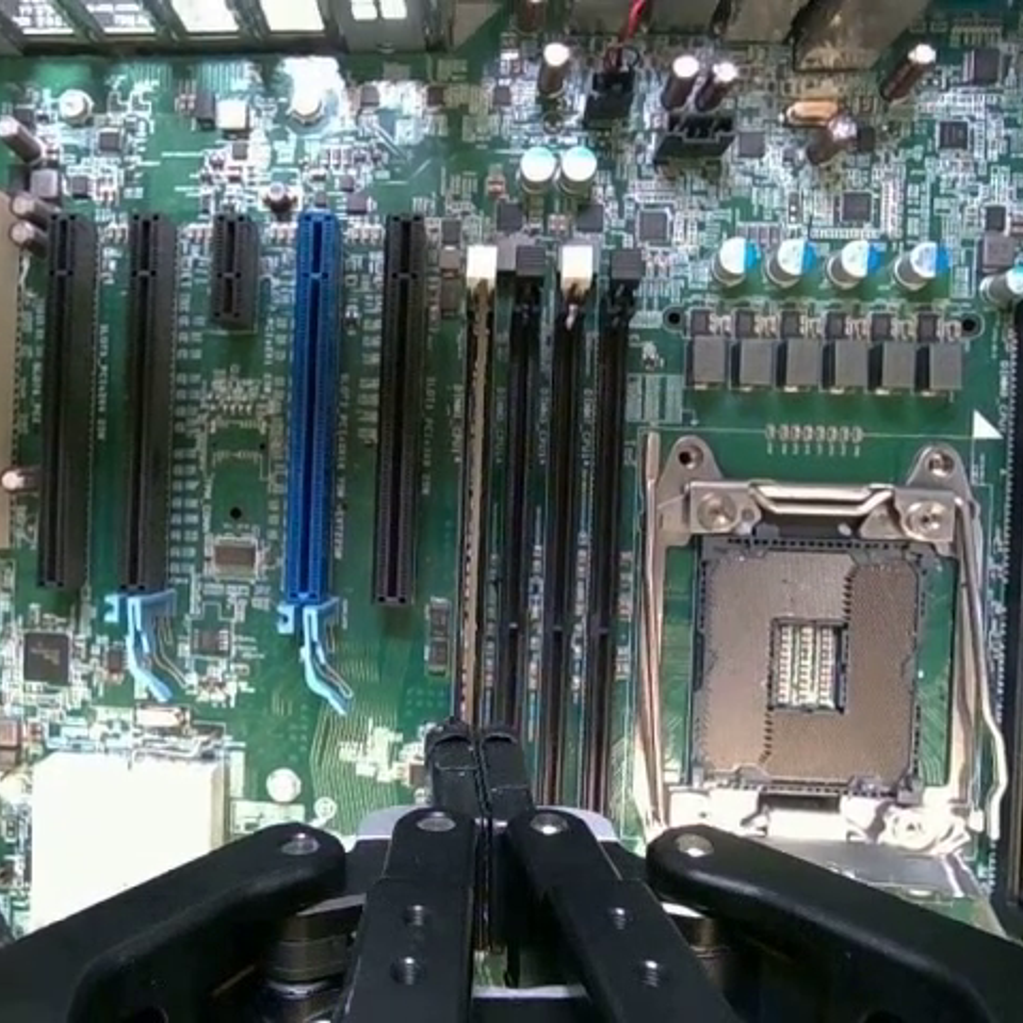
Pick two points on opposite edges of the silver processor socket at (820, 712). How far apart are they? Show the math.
True size: about 8.1 cm
Edge pixels: (818, 840), (826, 484)
Size in the image = sqrt((826 - 818)^2 + (840 - 484)^2) = 356 px
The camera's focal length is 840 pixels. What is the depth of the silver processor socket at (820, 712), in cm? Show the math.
Distance = focal length * true size / size in the image = 840 * 8.1 / 356 = 19.1 cm
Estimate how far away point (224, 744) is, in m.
0.204
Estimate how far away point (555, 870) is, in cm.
9.8
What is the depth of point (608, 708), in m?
0.194
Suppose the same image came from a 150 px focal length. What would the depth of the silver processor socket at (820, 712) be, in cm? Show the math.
Distance = focal length * true size / size in the image = 150 * 8.1 / 356 = 3.4 cm
